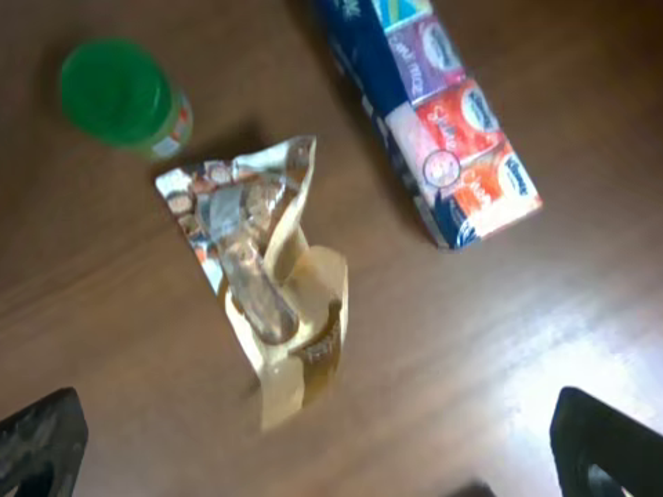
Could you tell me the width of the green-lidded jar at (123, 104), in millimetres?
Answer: 63
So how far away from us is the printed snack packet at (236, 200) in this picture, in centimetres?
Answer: 33
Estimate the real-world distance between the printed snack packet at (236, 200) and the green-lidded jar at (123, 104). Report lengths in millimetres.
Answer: 98
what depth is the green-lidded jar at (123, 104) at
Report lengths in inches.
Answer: 11
